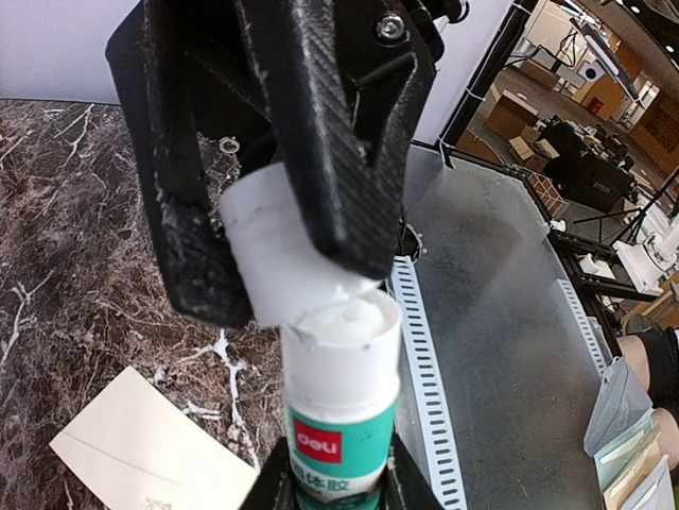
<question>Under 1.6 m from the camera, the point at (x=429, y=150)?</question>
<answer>Yep.</answer>
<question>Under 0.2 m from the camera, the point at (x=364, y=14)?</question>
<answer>Yep.</answer>
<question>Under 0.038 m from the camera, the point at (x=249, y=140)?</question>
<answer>Nope.</answer>
